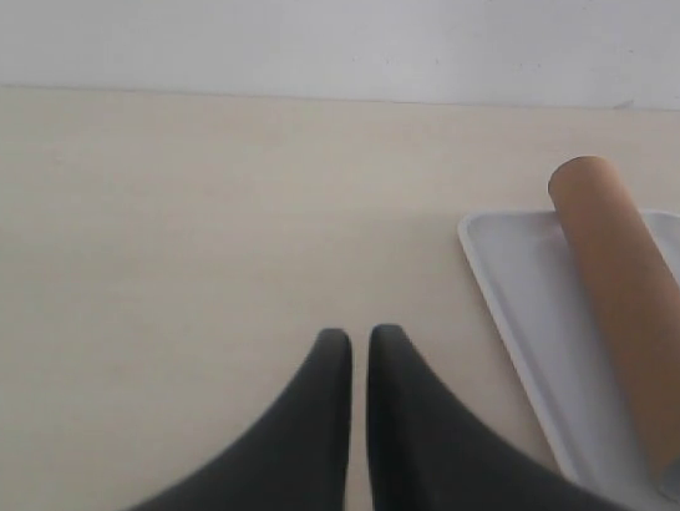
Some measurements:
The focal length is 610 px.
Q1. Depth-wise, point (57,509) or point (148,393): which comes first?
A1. Point (57,509)

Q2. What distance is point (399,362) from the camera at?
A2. 0.100 m

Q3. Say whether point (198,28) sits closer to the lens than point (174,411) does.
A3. No

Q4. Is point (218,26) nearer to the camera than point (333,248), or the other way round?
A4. Point (333,248)

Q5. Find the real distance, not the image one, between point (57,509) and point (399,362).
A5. 0.243 m

